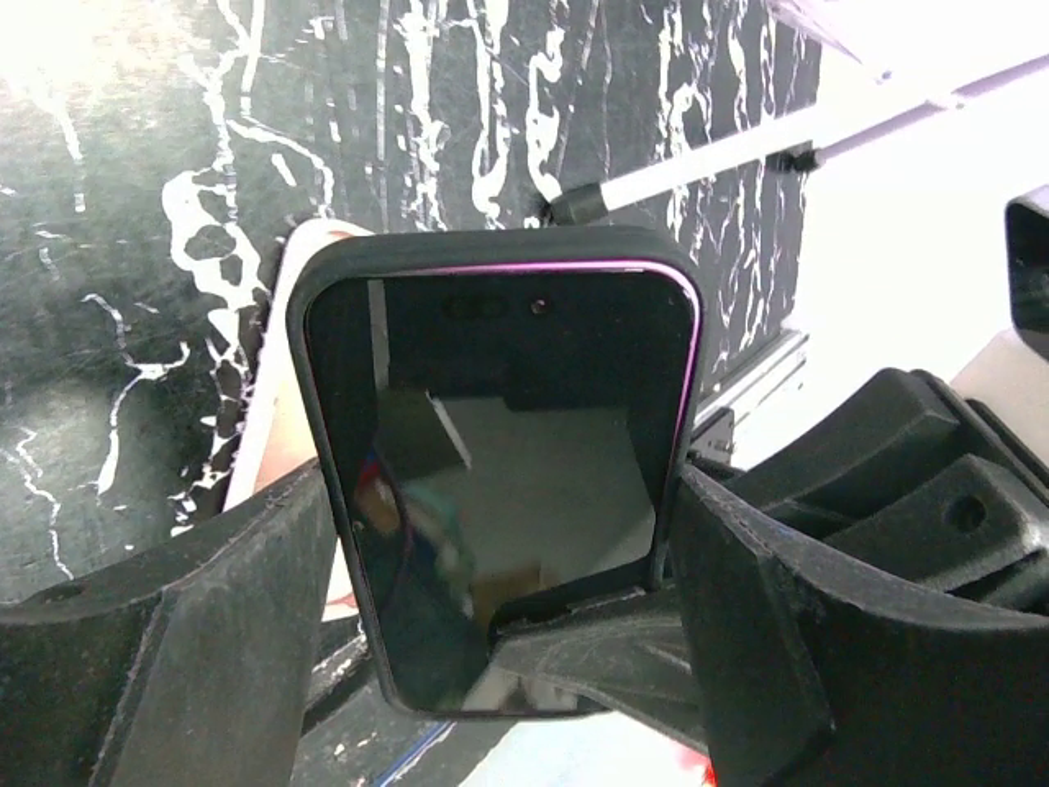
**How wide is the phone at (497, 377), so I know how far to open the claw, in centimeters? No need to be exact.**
7 cm or so.

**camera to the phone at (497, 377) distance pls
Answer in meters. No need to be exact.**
Roughly 0.12 m from the viewpoint.

